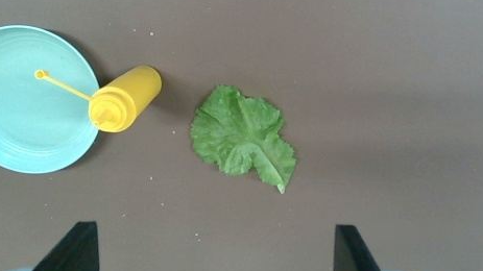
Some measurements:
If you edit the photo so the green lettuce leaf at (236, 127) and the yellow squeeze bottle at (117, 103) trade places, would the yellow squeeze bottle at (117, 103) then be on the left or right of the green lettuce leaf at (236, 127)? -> right
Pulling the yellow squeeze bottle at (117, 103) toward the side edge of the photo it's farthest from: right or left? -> right
